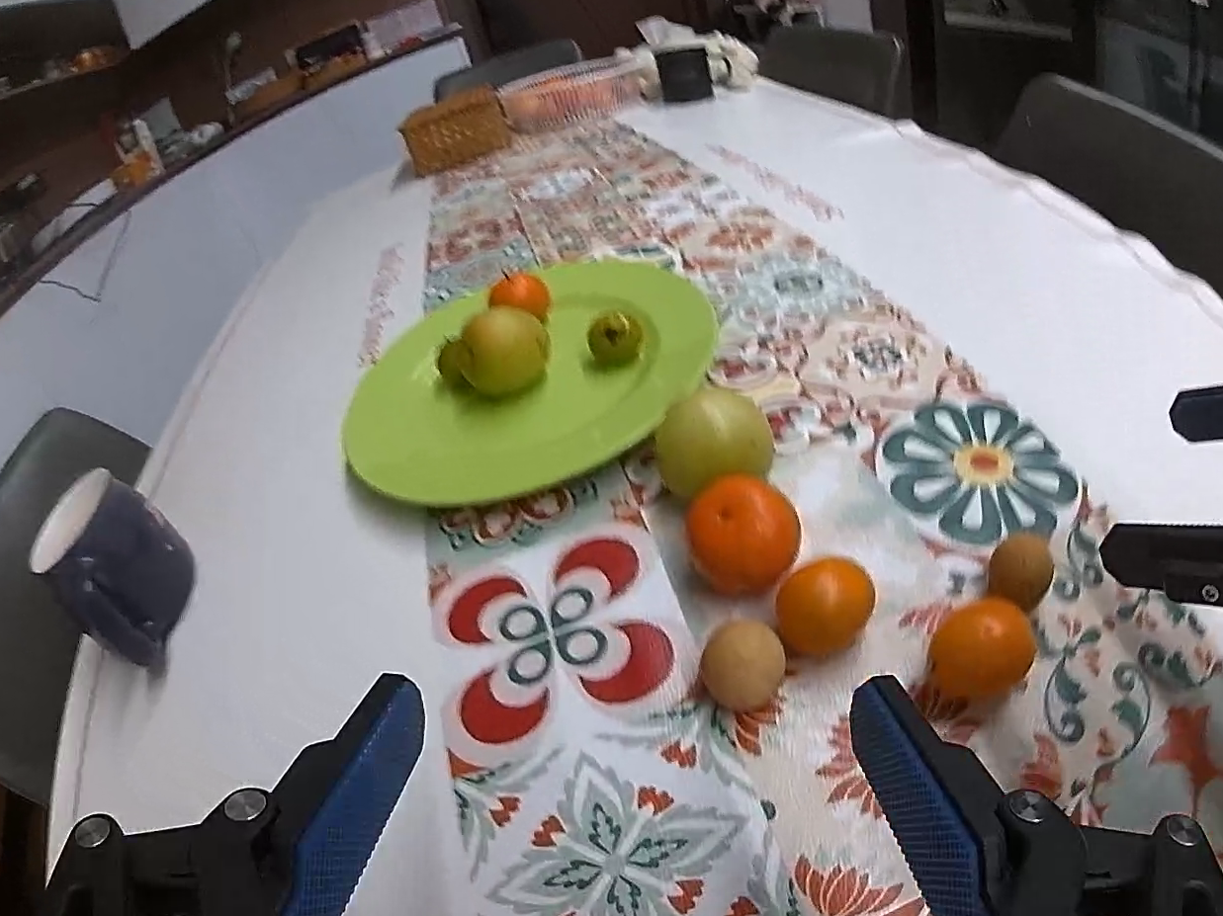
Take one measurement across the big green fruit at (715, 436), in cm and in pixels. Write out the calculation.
Real size: about 4.6 cm
Opposite edges: (655, 454), (767, 422)
Size in the image = sqrt((767 - 655)^2 + (454 - 422)^2) = 116 px
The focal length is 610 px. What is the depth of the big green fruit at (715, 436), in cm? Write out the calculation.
Depth = focal length * real size / size in the image = 610 * 4.6 / 116 = 24.2 cm
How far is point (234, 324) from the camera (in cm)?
59.0
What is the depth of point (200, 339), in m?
1.207
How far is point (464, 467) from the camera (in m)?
0.288
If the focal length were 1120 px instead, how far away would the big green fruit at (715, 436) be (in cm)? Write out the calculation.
Depth = focal length * real size / size in the image = 1120 * 4.6 / 116 = 44.4 cm
